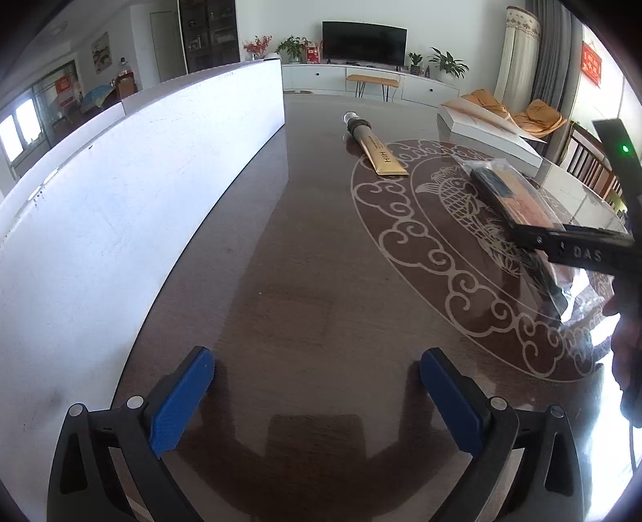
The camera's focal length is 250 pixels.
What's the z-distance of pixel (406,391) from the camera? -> about 9.8 cm
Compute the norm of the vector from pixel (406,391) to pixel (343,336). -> about 4.1 cm
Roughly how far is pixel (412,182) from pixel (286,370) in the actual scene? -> about 18.4 cm
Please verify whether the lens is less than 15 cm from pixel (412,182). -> nope
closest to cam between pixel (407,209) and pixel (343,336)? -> pixel (343,336)
